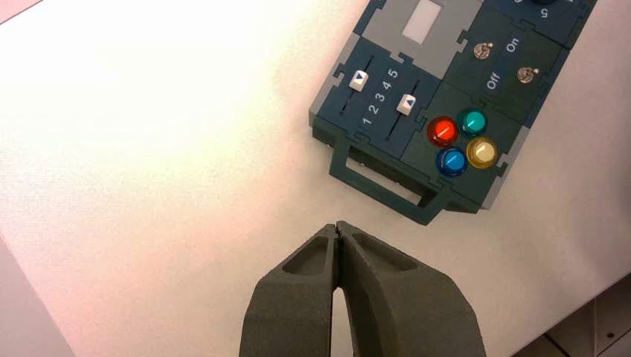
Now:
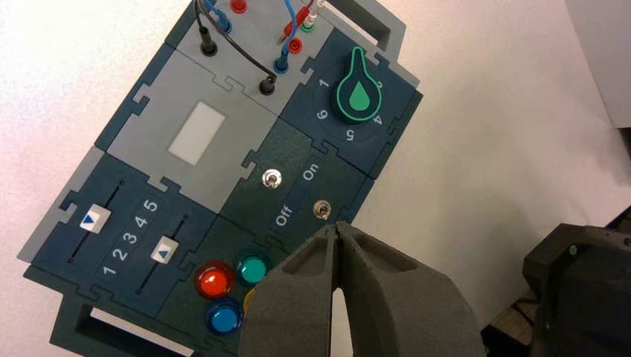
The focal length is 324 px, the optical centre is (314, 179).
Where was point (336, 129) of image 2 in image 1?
[532, 9]
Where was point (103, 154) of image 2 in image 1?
[359, 37]
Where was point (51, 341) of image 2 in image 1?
[330, 173]
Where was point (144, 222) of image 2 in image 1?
[389, 85]
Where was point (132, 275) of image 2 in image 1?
[382, 125]
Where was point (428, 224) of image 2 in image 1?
[609, 120]
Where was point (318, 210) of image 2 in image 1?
[522, 76]
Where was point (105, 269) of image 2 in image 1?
[364, 120]
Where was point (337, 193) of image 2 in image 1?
[537, 62]
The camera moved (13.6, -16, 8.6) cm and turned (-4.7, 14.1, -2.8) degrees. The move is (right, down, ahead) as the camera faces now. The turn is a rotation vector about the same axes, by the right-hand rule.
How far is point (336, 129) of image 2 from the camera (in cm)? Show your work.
Same point in image 1: (532, 9)
Lens distortion: small
Corrected for the turn = (532, 9) rotated by (4.7, -14.1, 2.8) degrees = (445, 6)
Shift in y = 6 - 129 = -123 px
Pixels from centre = 6 - 179 = -173 px
Depth = (focal length * move down - pixels from centre * move ahead) / shift = (324 * (-16) - (-173) * 8.6) / (-123) = (-5184 - (-1487.8)) / (-123) = -3696.2 / (-123) = 30.1 cm
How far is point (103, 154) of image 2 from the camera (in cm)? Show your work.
Same point in image 1: (359, 37)
Lens distortion: small
Corrected for the turn = (359, 37) rotated by (4.7, -14.1, 2.8) degrees = (287, 6)
Shift in x = 287 - 103 = 184 px
Pixels from centre = 287 - 314 = -27 px
Depth = (focal length * move right - pixels from centre * move ahead) / shift = (324 * 13.6 - (-27) * 8.6) / 184 = (4406.4 - (-232.2)) / 184 = 4638.6 / 184 = 25.2 cm
